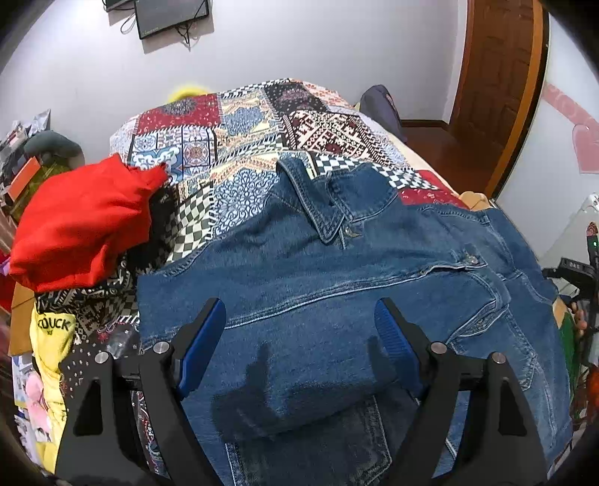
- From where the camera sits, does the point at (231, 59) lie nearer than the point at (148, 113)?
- no
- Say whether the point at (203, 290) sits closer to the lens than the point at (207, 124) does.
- yes
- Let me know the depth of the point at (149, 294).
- approx. 21.8 cm
